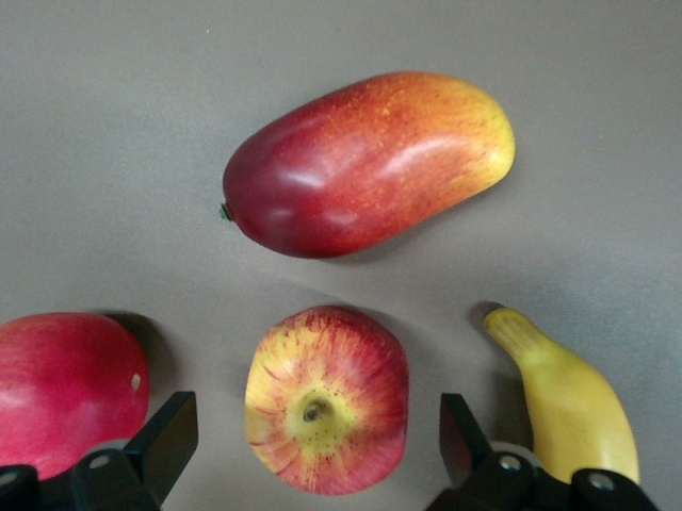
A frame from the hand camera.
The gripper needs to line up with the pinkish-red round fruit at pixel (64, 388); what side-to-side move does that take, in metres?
left by 0.102
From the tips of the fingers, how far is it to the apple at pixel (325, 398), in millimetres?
19
